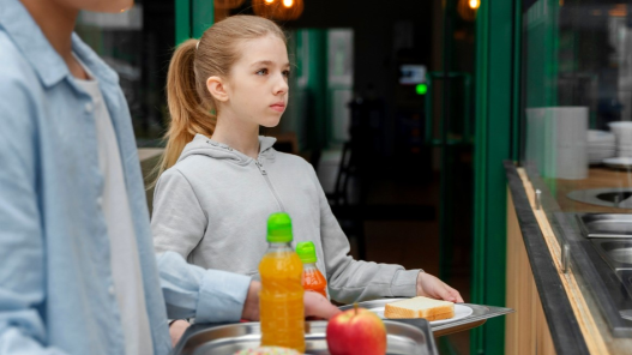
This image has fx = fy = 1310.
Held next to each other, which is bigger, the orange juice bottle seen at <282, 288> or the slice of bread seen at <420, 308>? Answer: the orange juice bottle
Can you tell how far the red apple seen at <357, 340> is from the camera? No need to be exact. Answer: 1.7 metres
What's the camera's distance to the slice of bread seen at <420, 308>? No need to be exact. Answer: 2.2 metres
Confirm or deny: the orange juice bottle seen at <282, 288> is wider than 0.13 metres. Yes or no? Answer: no
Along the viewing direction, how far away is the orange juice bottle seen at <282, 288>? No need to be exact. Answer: 1.8 metres
